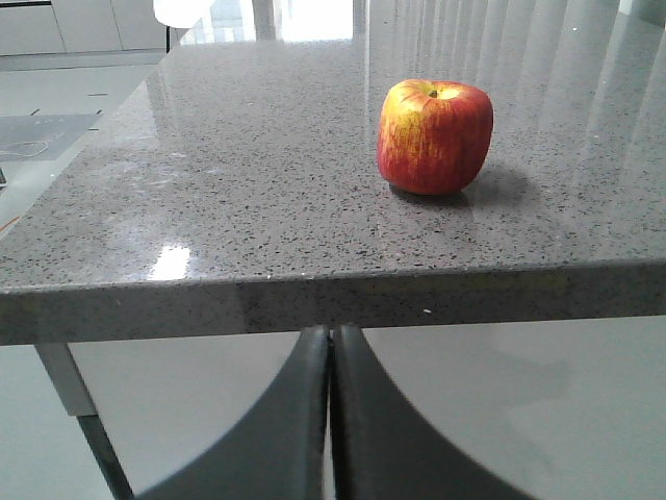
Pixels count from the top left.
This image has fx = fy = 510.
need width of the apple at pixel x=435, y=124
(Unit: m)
0.066
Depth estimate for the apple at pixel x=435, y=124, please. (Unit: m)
0.291
